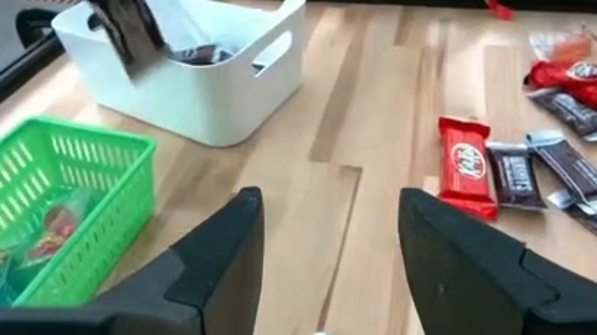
Question: Is the dark brown candy at (509, 156) more than 0.05 m wide, edge to edge?
A) Yes
B) No
Answer: B) No

Question: Could you tell me how far apart the dark brown candy at (509, 156) and the white bin at (208, 103) really are?
A) 0.219 m
B) 0.575 m
C) 0.355 m
Answer: A) 0.219 m

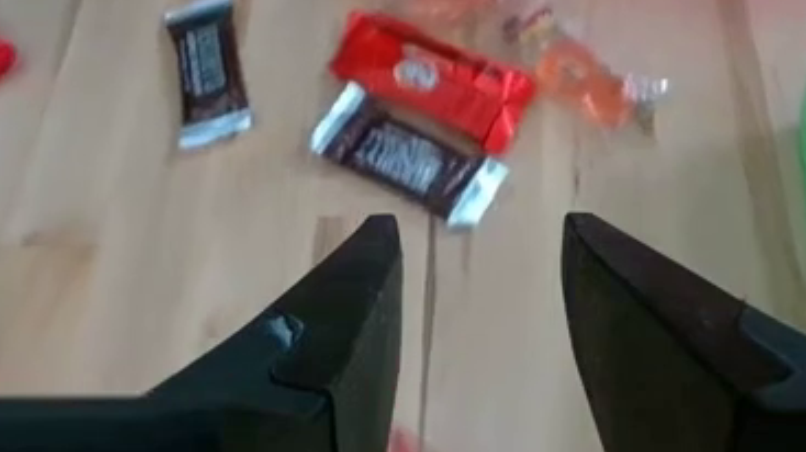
Question: Could you tell me how far apart the red candy at (422, 73) and the dark wrapper at (370, 143) really are?
A) 0.021 m
B) 0.035 m
Answer: B) 0.035 m

